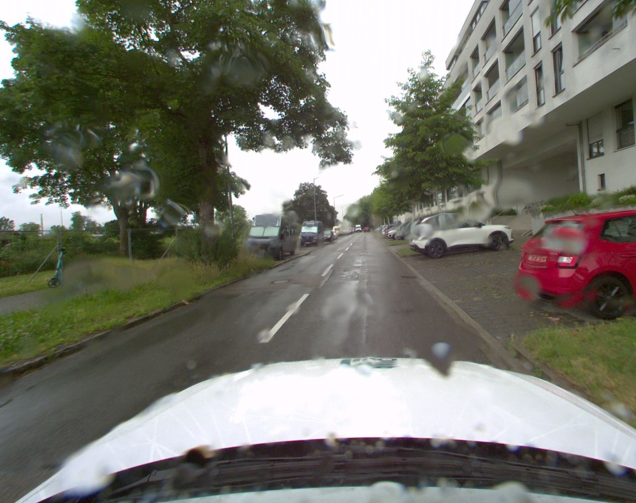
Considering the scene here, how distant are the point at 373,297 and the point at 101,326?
4985mm

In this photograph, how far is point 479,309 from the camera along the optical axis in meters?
5.64

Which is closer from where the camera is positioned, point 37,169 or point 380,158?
point 380,158

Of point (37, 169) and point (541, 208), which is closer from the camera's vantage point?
point (541, 208)

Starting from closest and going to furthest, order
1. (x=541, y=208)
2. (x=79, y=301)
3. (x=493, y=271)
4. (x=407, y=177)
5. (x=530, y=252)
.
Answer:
(x=530, y=252) < (x=79, y=301) < (x=493, y=271) < (x=407, y=177) < (x=541, y=208)

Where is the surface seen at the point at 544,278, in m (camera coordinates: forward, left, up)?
(4.88, -3.43, -0.41)

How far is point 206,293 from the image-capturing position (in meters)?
10.2

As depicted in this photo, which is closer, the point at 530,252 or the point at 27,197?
the point at 530,252

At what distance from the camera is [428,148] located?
15.3 m

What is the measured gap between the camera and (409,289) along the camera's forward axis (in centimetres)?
811

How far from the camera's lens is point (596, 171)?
17075 millimetres

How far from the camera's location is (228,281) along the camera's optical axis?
11824mm

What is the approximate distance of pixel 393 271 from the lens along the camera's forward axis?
454 inches

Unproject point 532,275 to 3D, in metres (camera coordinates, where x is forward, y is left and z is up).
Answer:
(5.15, -3.42, -0.39)

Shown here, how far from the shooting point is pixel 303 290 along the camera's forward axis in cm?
889

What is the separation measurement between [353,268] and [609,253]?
8.97 m

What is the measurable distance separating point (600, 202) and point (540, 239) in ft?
39.1

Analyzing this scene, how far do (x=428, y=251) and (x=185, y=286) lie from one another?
9.33 m

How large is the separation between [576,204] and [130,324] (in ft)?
58.6

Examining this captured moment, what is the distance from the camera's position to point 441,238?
14297 millimetres

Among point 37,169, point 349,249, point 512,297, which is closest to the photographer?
point 512,297

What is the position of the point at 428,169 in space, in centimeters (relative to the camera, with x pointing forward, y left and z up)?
(1675, -563, 410)

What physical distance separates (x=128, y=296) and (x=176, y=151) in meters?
5.32
